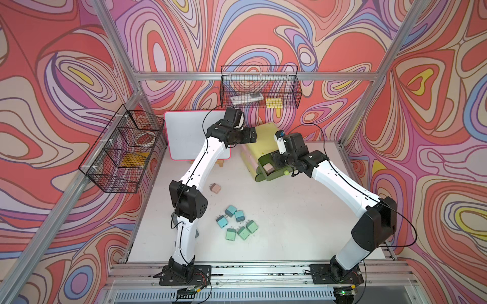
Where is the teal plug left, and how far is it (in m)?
(221, 220), 0.874 m
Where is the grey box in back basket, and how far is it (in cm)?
(252, 96), 89.8 cm
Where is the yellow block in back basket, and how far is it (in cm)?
(271, 101), 92.3 cm
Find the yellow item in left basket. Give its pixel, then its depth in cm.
(129, 159), 72.8 cm
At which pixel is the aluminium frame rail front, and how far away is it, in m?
(144, 274), 0.761 m
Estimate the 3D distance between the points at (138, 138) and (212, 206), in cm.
48.7
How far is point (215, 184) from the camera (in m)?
1.006
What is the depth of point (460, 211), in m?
0.582
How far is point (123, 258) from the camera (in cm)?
84.0
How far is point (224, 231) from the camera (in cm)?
86.1
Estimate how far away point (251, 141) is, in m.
0.785
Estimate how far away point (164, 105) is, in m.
1.046
